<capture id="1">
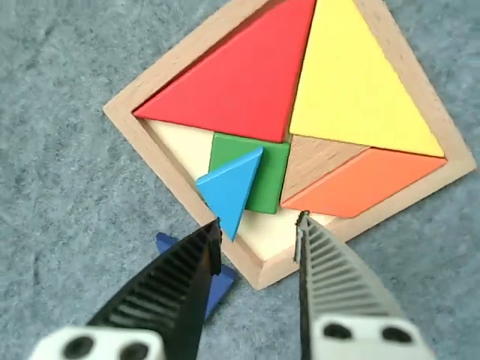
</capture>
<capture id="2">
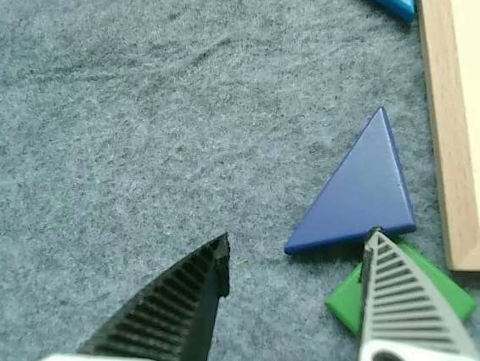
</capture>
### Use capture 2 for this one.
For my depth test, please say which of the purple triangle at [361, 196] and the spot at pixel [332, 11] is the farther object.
spot at pixel [332, 11]

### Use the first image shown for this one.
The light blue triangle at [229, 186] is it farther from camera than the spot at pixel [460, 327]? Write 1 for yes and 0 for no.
0

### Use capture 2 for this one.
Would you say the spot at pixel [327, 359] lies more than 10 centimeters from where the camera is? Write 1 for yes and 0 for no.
1

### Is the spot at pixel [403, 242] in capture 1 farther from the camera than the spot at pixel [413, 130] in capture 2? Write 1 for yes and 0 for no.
1

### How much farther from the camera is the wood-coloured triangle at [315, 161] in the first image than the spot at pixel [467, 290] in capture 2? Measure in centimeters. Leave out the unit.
2.3

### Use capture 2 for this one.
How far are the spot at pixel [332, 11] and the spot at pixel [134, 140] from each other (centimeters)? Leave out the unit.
10.4

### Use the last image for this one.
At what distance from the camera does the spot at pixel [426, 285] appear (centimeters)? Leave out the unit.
8.6

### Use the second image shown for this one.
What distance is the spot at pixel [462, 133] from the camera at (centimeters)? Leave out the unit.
13.3

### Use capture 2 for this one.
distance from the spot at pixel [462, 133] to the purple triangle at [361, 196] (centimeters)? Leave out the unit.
4.1

